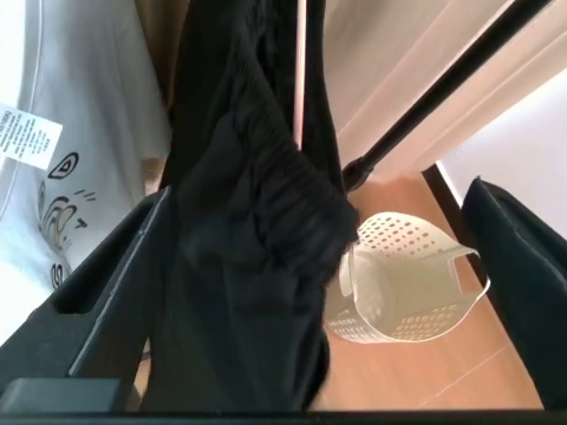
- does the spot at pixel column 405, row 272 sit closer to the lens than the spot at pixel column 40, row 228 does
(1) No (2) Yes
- (1) No
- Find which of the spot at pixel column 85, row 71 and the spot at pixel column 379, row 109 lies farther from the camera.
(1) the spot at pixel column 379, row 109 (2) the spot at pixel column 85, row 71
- (1) the spot at pixel column 379, row 109
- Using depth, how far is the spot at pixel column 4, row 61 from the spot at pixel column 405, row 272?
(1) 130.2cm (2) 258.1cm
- (1) 130.2cm
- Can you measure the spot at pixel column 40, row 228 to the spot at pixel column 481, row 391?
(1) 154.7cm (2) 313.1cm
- (1) 154.7cm
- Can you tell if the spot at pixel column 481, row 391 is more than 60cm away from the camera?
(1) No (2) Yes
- (2) Yes
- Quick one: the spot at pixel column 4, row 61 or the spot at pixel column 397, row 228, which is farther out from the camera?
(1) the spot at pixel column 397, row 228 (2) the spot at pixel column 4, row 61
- (1) the spot at pixel column 397, row 228
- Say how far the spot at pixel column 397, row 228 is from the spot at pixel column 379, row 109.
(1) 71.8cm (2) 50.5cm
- (2) 50.5cm
